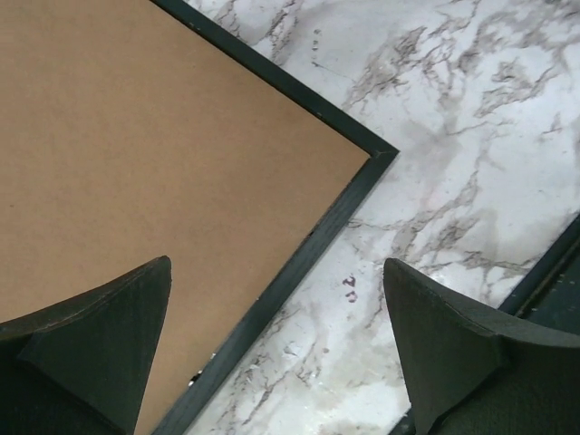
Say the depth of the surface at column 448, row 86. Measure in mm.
316 mm
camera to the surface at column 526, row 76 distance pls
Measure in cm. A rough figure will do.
32 cm
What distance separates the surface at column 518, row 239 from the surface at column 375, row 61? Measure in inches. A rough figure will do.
8 in
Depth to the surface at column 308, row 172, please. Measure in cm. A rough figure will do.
29 cm
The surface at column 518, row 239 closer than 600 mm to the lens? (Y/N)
Y
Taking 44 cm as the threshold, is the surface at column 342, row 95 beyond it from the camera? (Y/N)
N
